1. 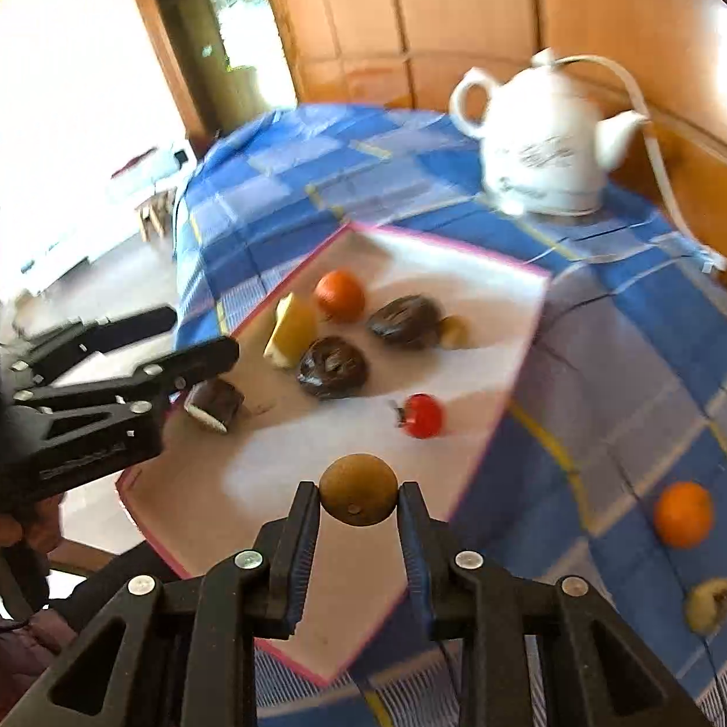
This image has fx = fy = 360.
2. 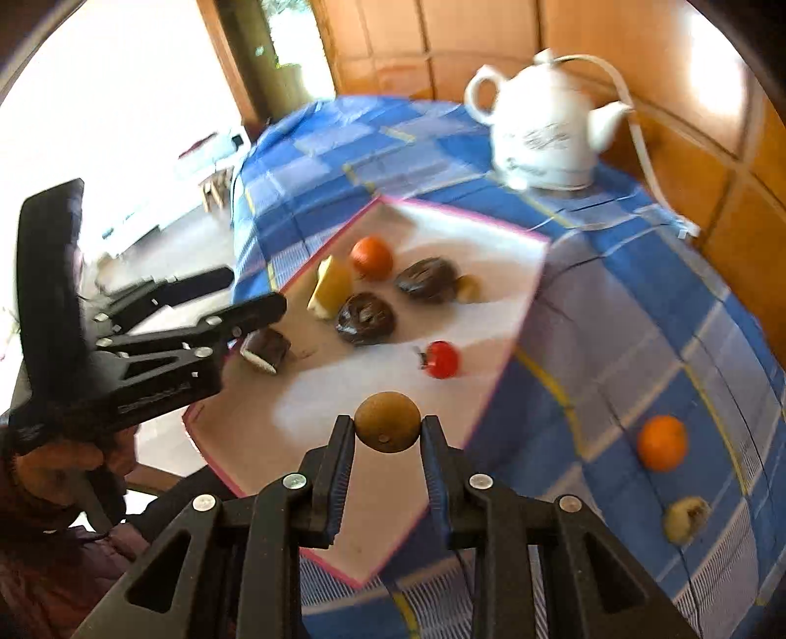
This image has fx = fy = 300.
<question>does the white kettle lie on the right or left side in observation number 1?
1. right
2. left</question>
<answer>1.</answer>
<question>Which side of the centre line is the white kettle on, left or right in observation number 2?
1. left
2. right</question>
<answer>2.</answer>
